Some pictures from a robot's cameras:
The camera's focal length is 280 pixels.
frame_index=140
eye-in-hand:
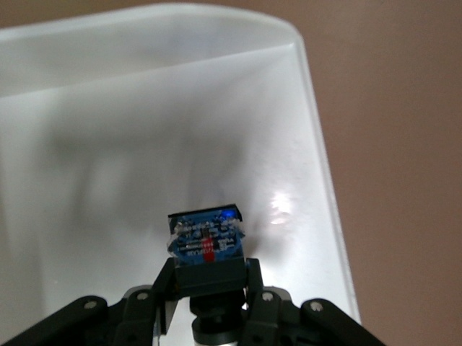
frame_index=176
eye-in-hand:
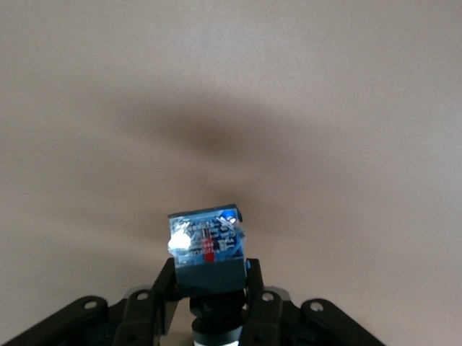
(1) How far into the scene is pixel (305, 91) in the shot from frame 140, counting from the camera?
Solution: 18.6 centimeters
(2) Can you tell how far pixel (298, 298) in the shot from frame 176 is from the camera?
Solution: 27.4 centimeters
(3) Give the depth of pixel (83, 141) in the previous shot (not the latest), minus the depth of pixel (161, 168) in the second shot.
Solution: -4.7 centimeters
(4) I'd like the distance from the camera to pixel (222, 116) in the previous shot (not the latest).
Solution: 18.6 centimeters
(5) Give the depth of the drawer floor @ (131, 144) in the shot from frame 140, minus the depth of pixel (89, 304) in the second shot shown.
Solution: 7.5 centimeters
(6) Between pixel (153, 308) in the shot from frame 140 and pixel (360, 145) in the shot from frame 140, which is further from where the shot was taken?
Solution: Pixel (360, 145) in the shot from frame 140
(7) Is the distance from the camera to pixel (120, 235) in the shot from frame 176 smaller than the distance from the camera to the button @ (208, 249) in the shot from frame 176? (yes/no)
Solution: No
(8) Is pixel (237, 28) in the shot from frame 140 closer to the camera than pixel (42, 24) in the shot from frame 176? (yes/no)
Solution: Yes
